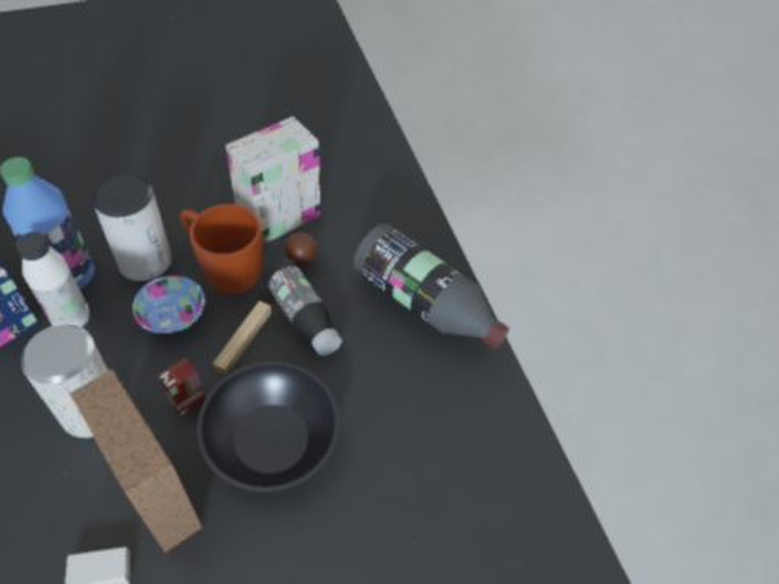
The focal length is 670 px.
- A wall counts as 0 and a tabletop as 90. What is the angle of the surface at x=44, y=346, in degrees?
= 90
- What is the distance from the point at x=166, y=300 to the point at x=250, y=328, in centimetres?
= 11.6
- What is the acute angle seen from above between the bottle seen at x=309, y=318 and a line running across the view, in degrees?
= 57
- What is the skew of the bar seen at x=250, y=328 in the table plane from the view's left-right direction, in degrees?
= 65
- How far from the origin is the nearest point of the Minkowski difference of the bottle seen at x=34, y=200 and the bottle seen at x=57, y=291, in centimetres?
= 1.5
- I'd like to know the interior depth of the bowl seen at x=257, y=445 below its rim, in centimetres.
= 3.6
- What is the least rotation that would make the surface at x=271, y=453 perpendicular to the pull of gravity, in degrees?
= 0
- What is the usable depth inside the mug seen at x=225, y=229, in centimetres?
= 7.6
